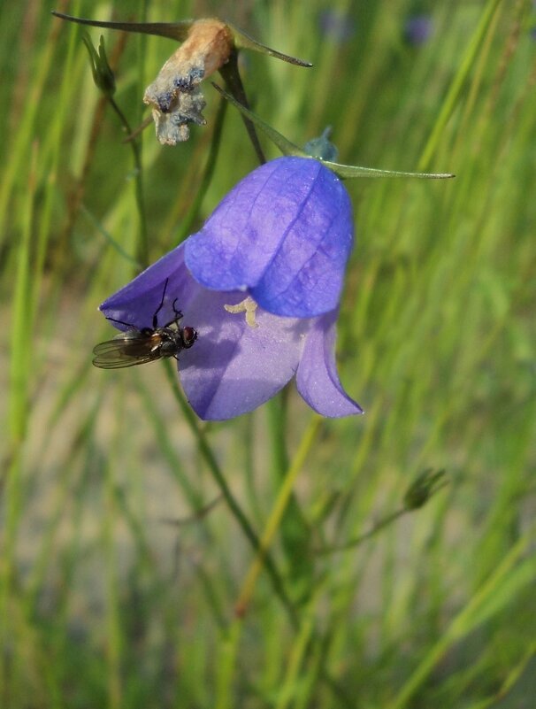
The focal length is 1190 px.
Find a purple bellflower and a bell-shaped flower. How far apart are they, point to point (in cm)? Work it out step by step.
Purple bellflower: at (256, 293), depth ≈ 7.8 cm
Bell-shaped flower: at (234, 343), depth ≈ 9.3 cm
Offset in the image plane ≈ 0.4 cm
Depth offset = 9.3 − 7.8 = 1.5 cm
Total distance = √(offset in the image plane² + depth offset²) = √(0.4² + 1.5²) = 1.6 cm
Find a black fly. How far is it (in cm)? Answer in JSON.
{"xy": [144, 342], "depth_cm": 9.3}
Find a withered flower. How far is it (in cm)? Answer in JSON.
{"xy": [189, 69], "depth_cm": 7.9}
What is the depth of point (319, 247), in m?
0.081
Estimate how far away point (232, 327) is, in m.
0.094
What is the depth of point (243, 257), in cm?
7.9
